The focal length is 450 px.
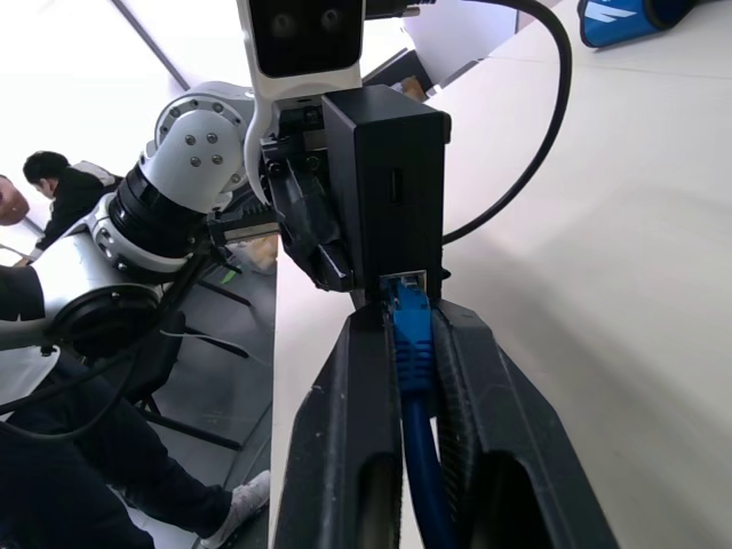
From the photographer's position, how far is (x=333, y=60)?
6.36 inches

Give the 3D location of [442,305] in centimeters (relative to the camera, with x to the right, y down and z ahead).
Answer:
(1.6, 0.6, 8.9)

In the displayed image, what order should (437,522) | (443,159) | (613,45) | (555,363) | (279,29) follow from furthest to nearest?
(613,45) → (555,363) → (279,29) → (443,159) → (437,522)

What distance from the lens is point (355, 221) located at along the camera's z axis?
0.098 meters

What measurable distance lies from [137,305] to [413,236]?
0.225 m

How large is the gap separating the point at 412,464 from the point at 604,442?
14.5 cm

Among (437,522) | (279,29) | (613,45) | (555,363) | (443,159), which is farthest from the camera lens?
(613,45)

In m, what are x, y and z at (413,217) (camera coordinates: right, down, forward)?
(0.011, -0.012, 0.097)

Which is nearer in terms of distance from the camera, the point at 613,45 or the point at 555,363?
the point at 555,363

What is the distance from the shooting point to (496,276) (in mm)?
290

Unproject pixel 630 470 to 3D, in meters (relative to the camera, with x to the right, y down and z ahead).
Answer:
(0.101, 0.073, 0.167)

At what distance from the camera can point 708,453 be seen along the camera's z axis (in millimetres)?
157

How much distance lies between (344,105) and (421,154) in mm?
22

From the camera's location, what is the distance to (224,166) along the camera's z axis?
0.249 meters

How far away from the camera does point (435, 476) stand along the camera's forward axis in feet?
0.232

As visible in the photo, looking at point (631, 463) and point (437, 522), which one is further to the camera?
point (631, 463)

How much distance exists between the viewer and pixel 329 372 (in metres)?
0.073

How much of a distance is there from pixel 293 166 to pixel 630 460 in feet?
0.543

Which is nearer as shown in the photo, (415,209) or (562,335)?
(415,209)

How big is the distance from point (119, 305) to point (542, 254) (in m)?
0.257

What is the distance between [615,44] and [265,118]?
0.431 m

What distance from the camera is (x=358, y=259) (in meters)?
0.102

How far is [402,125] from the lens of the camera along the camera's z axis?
3.45 inches
